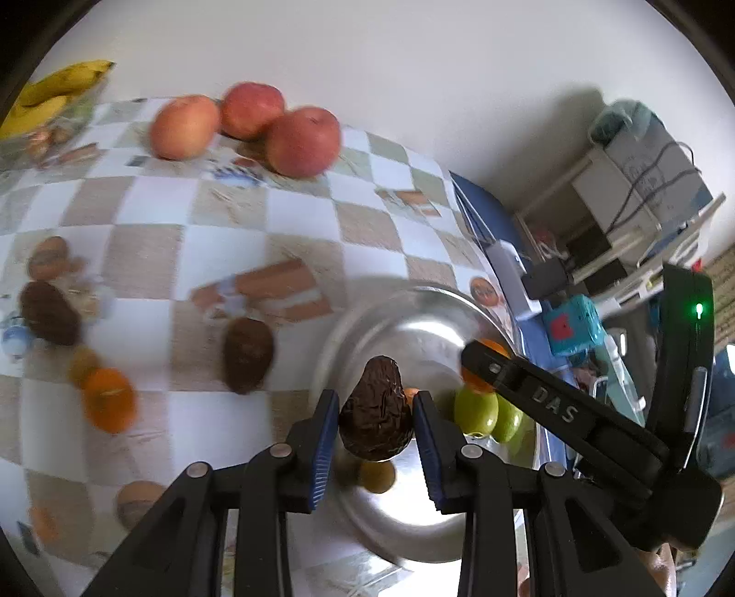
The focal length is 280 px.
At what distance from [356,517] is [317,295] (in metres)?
0.16

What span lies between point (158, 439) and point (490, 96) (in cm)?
57.3

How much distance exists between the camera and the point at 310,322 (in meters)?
0.20

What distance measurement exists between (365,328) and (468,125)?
41.6 cm

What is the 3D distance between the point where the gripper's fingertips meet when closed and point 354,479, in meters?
0.08

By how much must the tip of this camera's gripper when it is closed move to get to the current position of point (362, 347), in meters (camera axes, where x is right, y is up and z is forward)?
(-0.007, 0.017, 0.079)

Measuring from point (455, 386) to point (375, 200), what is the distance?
218 mm

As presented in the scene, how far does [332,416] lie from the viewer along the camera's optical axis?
103mm

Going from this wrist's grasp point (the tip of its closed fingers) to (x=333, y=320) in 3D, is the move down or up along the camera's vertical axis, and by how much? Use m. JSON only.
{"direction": "up", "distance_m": 0.037}

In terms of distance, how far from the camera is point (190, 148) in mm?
183

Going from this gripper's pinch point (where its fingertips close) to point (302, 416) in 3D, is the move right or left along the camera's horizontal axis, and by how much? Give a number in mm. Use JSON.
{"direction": "left", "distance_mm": 45}

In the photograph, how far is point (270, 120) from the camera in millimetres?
232

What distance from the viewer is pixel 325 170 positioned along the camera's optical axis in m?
0.25

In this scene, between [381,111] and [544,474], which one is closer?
[544,474]

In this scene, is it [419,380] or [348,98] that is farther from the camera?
[348,98]

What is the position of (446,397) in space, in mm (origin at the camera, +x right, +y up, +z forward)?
(66, -66, 240)

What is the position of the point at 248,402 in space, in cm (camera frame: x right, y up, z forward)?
(-7.7, -4.9, 16.0)

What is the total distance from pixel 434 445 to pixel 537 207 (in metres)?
0.66

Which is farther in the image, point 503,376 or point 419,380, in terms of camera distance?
point 419,380

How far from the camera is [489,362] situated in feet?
0.49

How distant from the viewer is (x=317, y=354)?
196mm

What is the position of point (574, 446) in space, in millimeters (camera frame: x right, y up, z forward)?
(68, -41, 70)

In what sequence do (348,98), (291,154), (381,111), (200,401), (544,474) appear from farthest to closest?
(381,111), (348,98), (291,154), (200,401), (544,474)

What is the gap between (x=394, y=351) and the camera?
0.23m

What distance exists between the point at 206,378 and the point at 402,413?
12.2 centimetres

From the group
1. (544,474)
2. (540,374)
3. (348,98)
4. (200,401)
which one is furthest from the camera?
(348,98)

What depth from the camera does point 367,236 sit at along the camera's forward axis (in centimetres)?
25.8
